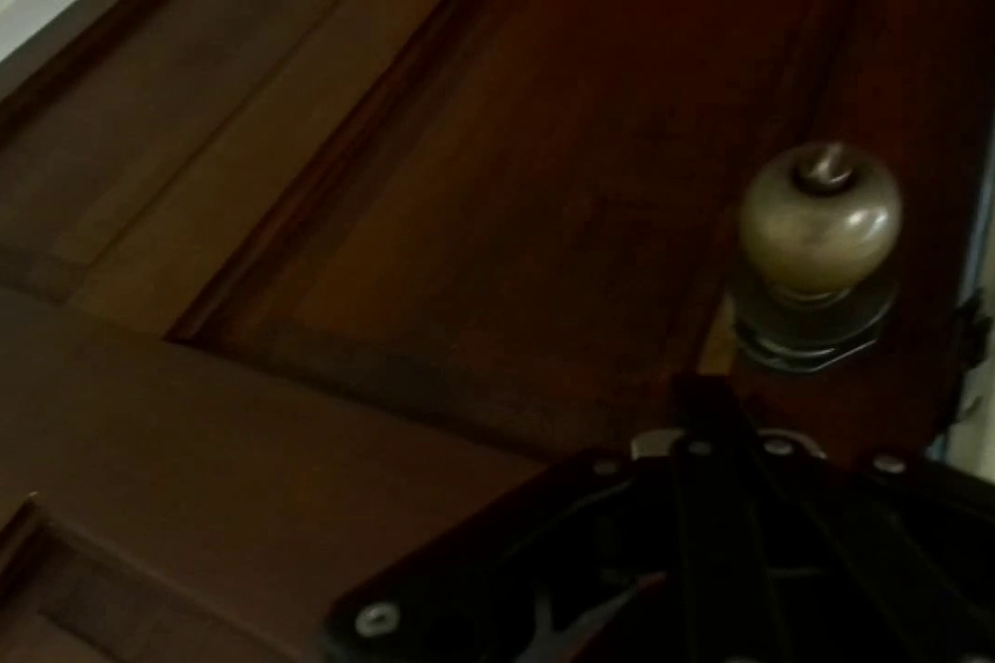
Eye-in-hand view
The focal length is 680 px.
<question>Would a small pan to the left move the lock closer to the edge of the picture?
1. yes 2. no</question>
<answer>1</answer>
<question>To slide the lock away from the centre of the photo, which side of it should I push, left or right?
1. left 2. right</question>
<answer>1</answer>
